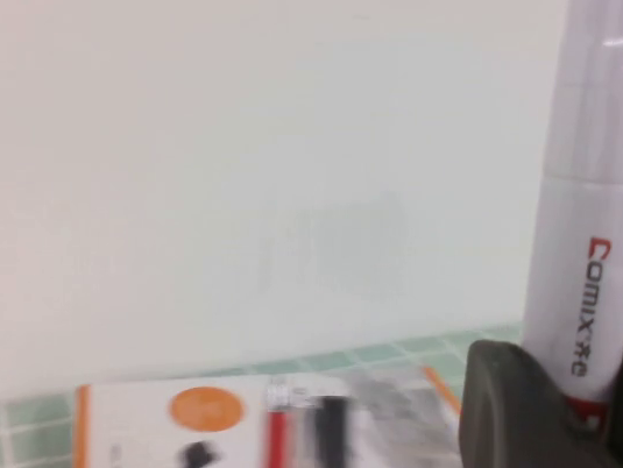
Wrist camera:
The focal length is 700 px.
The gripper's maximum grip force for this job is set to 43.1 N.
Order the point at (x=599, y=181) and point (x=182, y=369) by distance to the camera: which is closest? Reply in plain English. Closer: the point at (x=599, y=181)
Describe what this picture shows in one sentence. A white cylindrical object with red and black lettering is close to the camera beside a dark gripper finger, with a blurry green gridded surface, a patterned item with an orange oval, and a plain white background behind.
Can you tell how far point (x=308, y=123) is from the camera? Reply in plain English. About 523 mm from the camera.
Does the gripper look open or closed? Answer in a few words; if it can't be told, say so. Can't tell from this view.
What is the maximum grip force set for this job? The maximum grip force is set to 43.1 N.
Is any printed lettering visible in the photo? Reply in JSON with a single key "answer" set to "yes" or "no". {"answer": "yes"}
